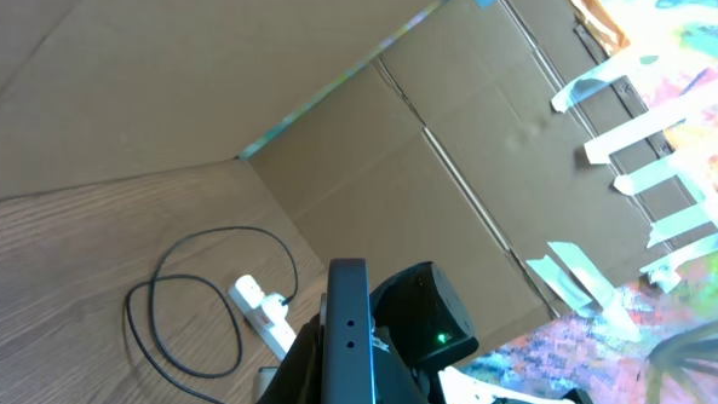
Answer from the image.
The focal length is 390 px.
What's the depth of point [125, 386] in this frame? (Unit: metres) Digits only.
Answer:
0.465
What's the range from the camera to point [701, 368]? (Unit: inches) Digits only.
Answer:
38.0
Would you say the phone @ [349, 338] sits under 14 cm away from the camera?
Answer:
Yes
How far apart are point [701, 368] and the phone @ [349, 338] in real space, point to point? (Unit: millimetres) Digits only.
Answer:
1291
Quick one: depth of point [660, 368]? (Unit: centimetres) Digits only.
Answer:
98.1
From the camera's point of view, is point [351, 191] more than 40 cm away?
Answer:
Yes
